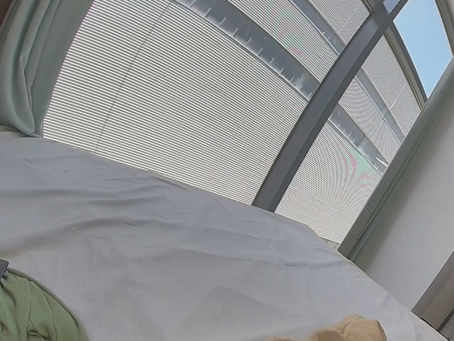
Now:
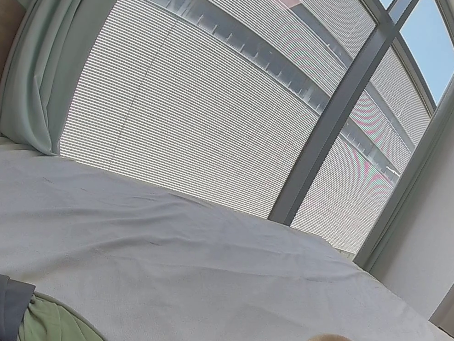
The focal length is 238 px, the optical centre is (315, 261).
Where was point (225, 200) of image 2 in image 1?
[209, 184]
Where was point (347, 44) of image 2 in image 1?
[343, 33]
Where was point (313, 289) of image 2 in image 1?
[292, 274]
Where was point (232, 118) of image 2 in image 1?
[218, 102]
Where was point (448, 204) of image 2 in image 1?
[434, 197]
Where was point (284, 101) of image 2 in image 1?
[275, 87]
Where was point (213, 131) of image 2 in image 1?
[199, 114]
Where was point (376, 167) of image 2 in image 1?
[365, 158]
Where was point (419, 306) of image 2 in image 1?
[401, 296]
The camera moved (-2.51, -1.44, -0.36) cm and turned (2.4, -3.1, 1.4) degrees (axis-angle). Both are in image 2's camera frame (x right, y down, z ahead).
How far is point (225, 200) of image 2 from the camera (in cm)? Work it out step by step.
Match in image 1: (209, 184)
Lens distortion: too large to triangulate
Estimated depth ≈ 132.3 cm
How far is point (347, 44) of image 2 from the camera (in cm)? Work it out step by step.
Match in image 1: (343, 33)
Lens distortion: too large to triangulate
Estimated depth ≈ 123.2 cm
